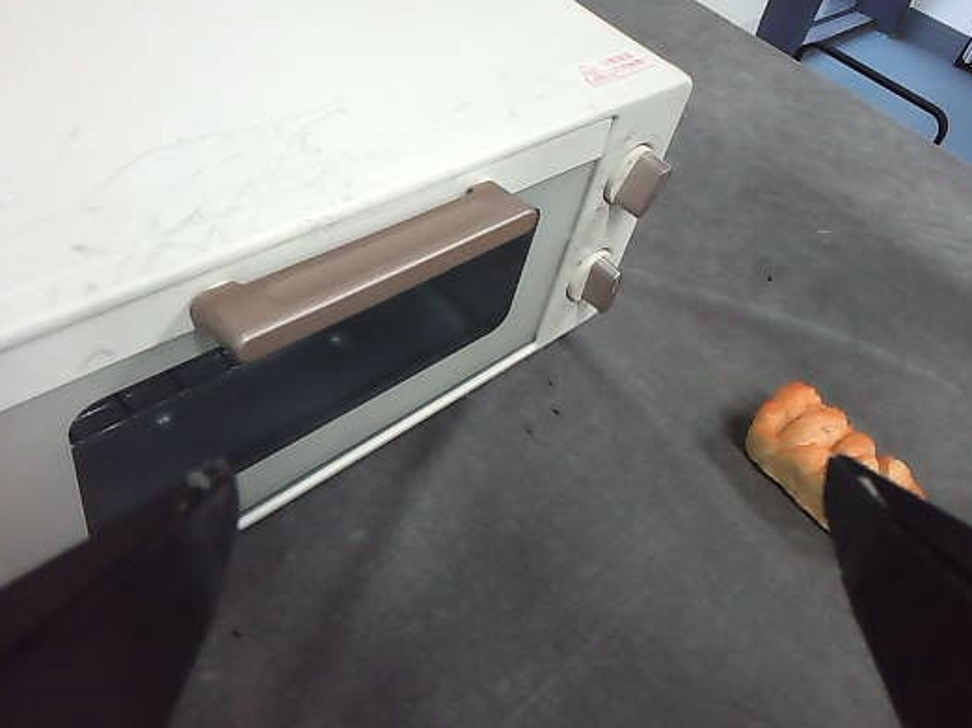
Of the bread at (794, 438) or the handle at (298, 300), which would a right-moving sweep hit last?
the bread
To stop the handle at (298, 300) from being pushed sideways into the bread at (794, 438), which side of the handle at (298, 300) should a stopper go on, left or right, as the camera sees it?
right
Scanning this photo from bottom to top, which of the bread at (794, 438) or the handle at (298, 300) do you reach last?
the handle
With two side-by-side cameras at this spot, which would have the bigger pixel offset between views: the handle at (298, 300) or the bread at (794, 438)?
the handle
